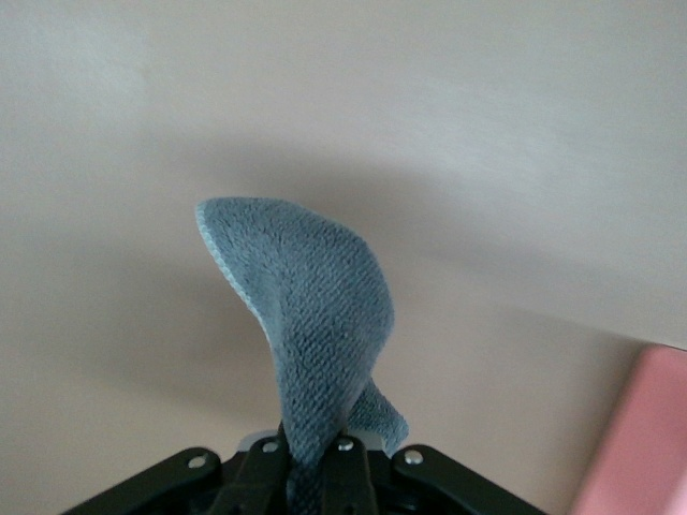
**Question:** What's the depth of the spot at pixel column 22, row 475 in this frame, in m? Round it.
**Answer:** Roughly 0.47 meters.

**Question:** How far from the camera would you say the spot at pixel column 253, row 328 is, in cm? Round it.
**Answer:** Roughly 39 centimeters.

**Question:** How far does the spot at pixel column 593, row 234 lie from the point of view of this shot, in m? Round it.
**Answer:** Roughly 0.33 meters.

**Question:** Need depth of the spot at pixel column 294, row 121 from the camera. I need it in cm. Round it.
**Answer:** Roughly 34 centimeters.

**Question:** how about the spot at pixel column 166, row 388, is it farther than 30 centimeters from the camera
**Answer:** Yes.

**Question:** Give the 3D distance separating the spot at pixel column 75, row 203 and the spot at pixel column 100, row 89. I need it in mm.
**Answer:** Roughly 108 millimeters.

